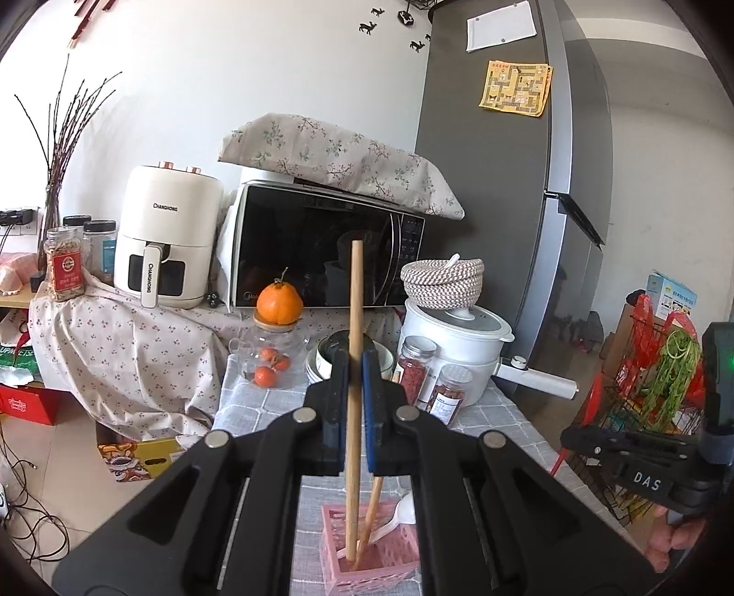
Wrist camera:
Q1. Identify the one closer to the camera: the spot at pixel (x=197, y=422) or the spot at pixel (x=191, y=135).
A1. The spot at pixel (x=197, y=422)

Q2. What depth would a depth sensor at the camera report for the spot at pixel (x=129, y=404)? Answer in mm.
A2. 420 millimeters

Q3. At what distance from the camera does the spot at pixel (x=385, y=87) appear? Answer in mm.
A3. 845 millimeters

Q4. How far off is the spot at pixel (x=380, y=257) from whoever took this picture? Answer in mm.
A4. 667 millimeters

